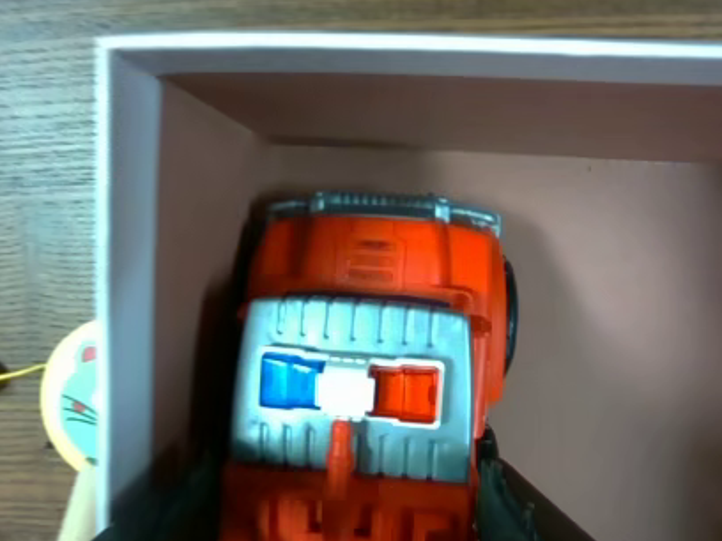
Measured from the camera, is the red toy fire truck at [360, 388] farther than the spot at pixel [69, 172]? No
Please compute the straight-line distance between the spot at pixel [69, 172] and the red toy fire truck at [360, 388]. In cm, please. 12.6
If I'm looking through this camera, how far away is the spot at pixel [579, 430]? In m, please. 0.161
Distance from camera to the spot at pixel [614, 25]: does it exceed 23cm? No
